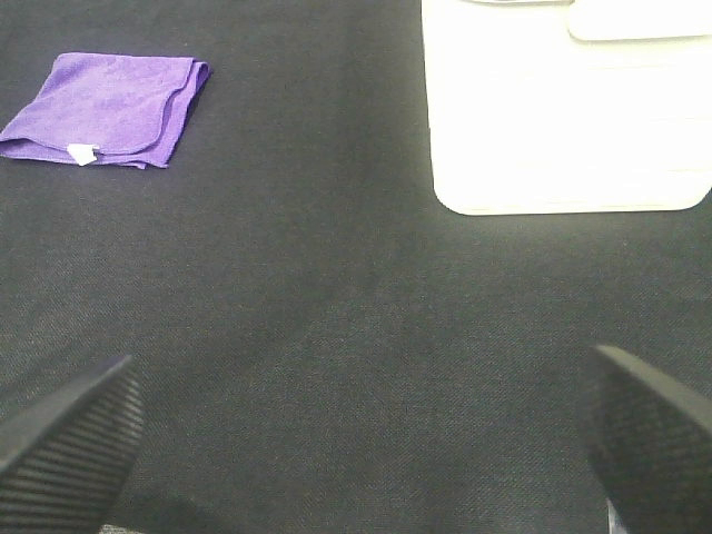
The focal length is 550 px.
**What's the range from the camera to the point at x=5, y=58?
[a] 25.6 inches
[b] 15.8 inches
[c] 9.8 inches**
a

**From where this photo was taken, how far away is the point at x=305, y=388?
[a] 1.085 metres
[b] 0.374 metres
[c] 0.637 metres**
b

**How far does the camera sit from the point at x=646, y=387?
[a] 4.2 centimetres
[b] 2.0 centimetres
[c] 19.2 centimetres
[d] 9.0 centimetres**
d

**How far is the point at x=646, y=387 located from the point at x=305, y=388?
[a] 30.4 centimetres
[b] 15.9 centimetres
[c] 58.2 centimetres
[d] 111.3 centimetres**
a

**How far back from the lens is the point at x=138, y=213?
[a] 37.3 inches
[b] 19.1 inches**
b

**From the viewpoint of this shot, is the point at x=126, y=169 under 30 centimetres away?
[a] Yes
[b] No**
b

